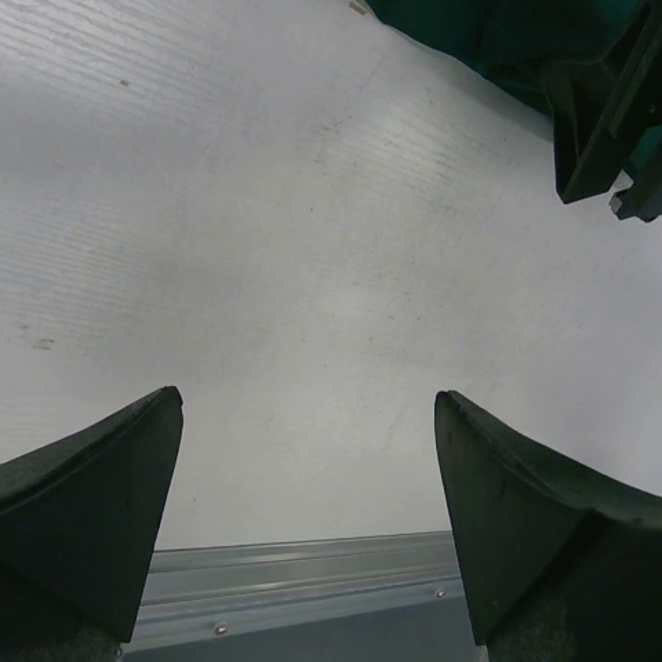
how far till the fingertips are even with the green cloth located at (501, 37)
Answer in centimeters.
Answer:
Roughly 21.3 centimeters ahead of the tips.
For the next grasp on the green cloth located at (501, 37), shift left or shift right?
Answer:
It's right for the green cloth located at (501, 37).
